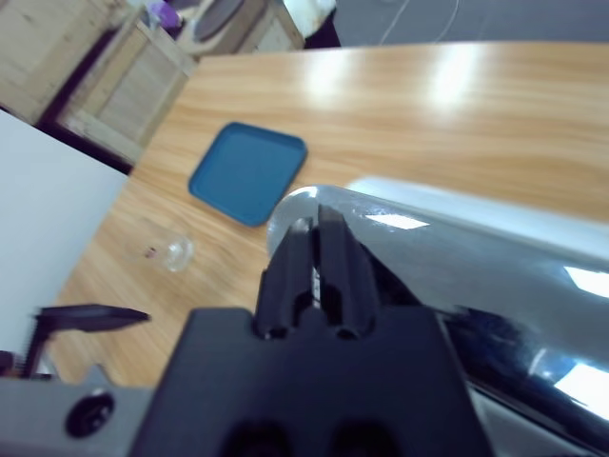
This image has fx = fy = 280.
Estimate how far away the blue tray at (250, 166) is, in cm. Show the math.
Actual span ≈ 16.5 cm
Opposite edges: (223, 211), (269, 130)
Apparent span = √((269 - 223)² + (211 - 130)²) = 93 px
Depth = focal length · actual span / apparent span = 280 · 16.5 / 93 = 49.7 cm
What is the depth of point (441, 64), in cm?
38.7
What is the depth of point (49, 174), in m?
0.652
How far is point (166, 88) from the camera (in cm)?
89.3
